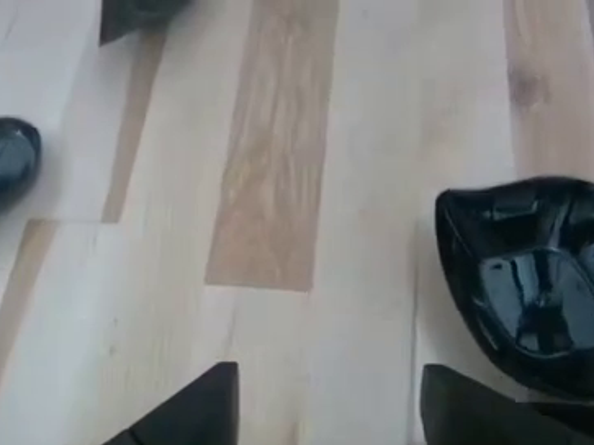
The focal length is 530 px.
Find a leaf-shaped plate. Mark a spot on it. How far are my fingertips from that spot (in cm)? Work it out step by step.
Where the fingertips would meet: pixel (333, 385), depth ≈ 10.9 cm
Leaf-shaped plate: pixel (583, 292), depth ≈ 19.6 cm
Ahead = object depth - fingertip depth = 19.6 - 10.9 = 8.7 cm
Right of the fingertips ≈ 10.1 cm
Down from the fingertips ≈ -1.9 cm
Distance = √(ahead² + right² + down²) = √(8.7² + 10.1² + (-1.9)²) = 13.5 cm
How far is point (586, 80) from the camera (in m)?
0.259
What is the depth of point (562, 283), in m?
0.198
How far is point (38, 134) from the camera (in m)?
0.261
